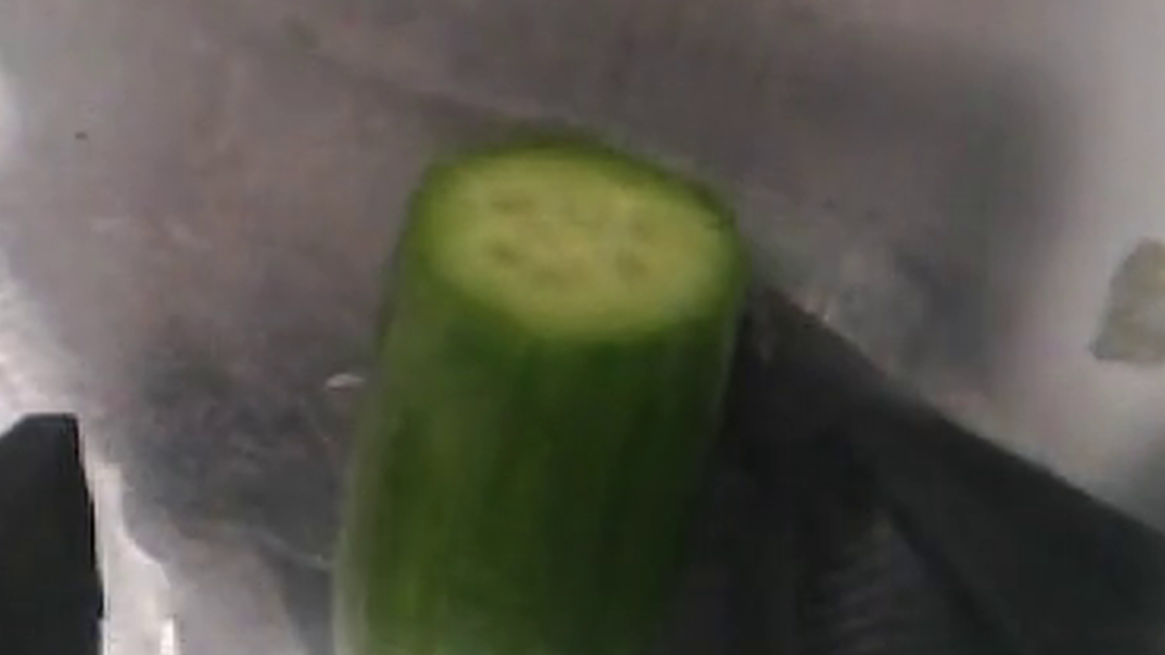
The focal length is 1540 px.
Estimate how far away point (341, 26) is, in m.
0.128
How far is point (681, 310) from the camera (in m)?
0.102
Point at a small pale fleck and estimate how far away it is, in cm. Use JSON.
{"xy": [1147, 303], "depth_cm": 11.4}
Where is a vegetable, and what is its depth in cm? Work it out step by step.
Pixel: (539, 436)
Edges: (345, 505), (676, 582)
Size in the image = √((676 - 345)² + (582 - 505)²) = 340 px
True size ≈ 2.3 cm
Distance from the camera = focal length × true size / size in the image = 1540 × 2.3 / 340 = 10.4 cm
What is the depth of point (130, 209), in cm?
13.1
